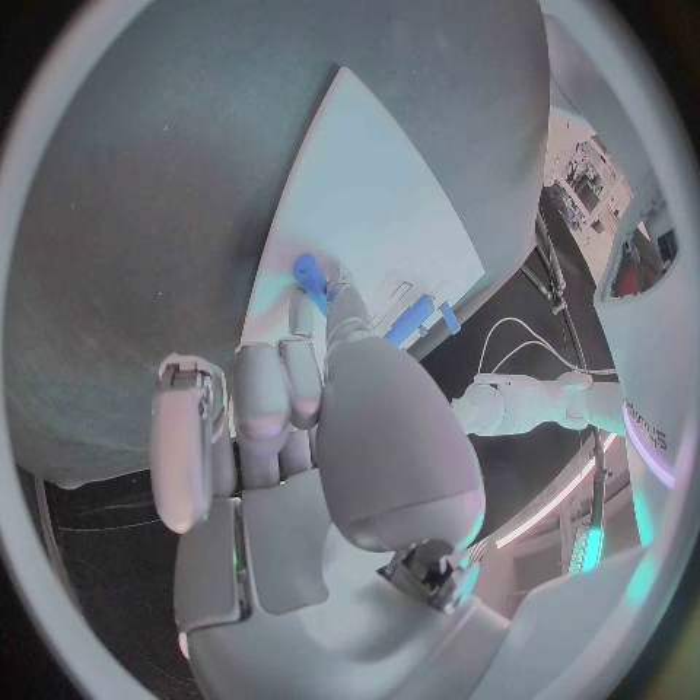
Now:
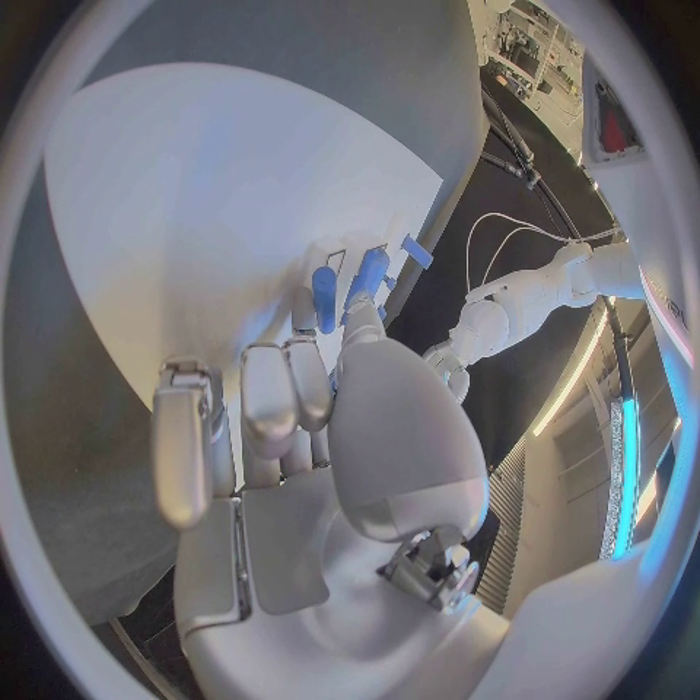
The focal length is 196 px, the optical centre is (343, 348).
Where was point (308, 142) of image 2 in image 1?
[424, 208]
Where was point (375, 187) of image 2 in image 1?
[442, 254]
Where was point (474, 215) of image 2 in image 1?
[500, 314]
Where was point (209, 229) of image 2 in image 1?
[364, 220]
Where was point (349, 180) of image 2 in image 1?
[431, 242]
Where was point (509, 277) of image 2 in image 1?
[515, 377]
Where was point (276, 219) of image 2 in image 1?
[390, 240]
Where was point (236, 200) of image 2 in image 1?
[383, 216]
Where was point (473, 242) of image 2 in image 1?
[492, 337]
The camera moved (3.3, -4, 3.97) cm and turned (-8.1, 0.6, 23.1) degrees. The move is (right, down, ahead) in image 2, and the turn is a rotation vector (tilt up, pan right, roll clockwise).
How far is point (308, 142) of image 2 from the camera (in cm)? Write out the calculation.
In image 1: (424, 208)
Lens distortion: too large to triangulate
Estimated depth ≈ 6.7 cm
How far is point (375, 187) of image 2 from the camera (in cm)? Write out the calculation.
In image 1: (442, 254)
Lens distortion: too large to triangulate
Estimated depth ≈ 12.6 cm
